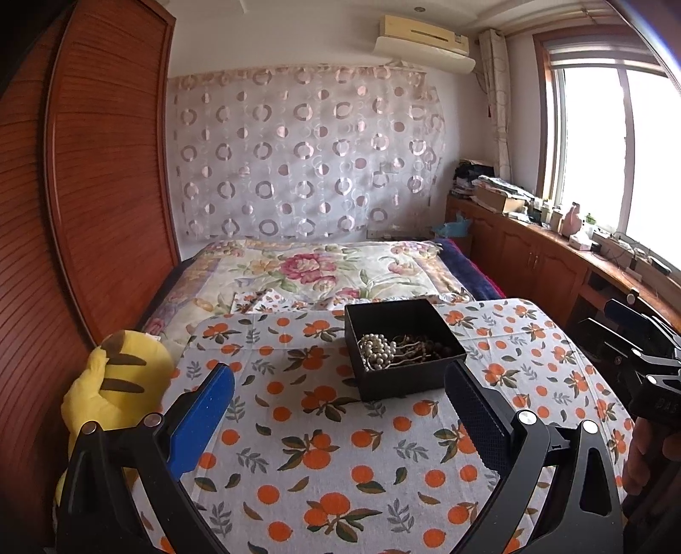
How far are pixel (273, 136) and pixel (471, 141) from each other in m? 1.76m.
Which has the lower depth value, pixel (153, 382) or pixel (224, 217)? Pixel (153, 382).
Guess how far pixel (205, 348) is from the lens. [m] 0.36m.
